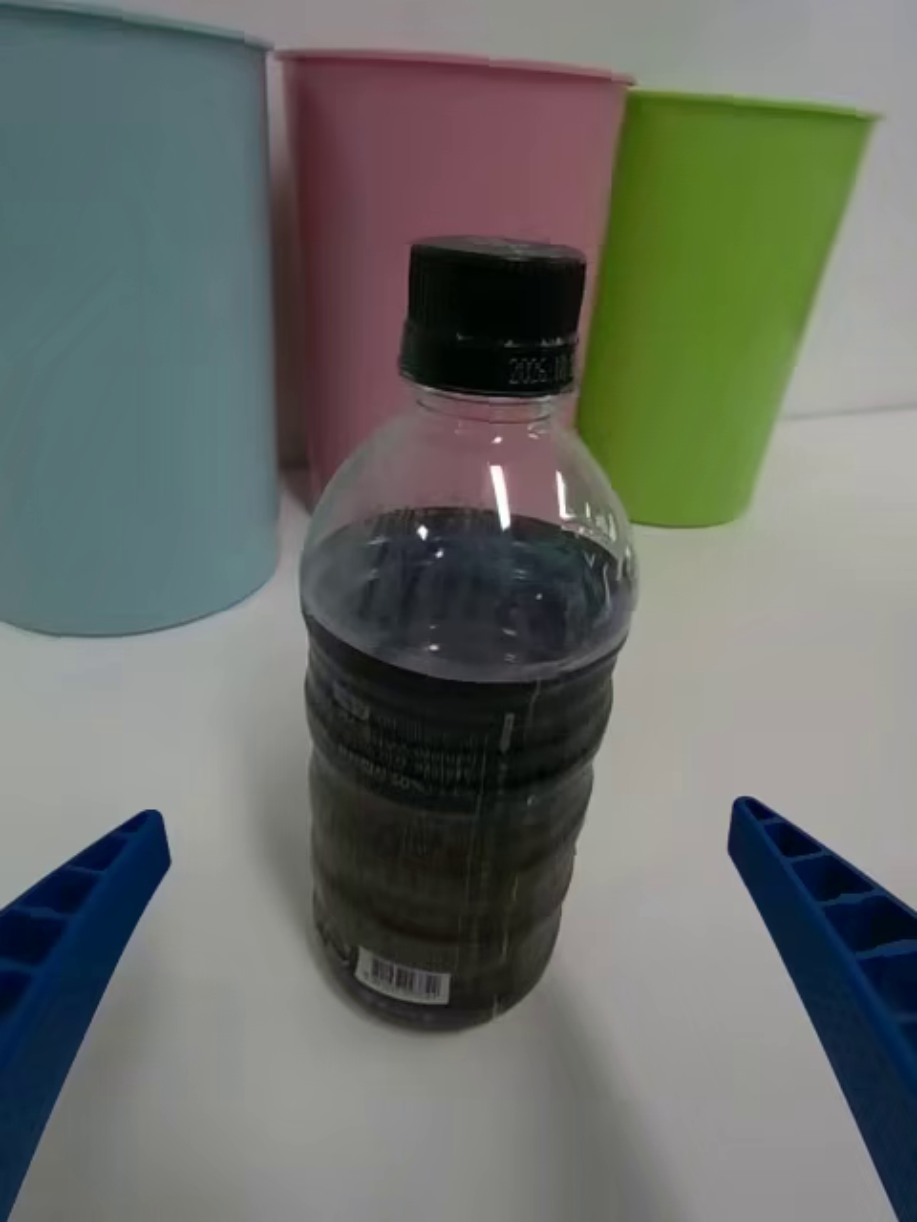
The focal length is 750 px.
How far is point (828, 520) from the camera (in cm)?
49.1
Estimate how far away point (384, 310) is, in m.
0.338
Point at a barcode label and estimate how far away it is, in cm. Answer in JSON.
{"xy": [405, 980], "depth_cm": 17.9}
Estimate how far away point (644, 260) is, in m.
0.391
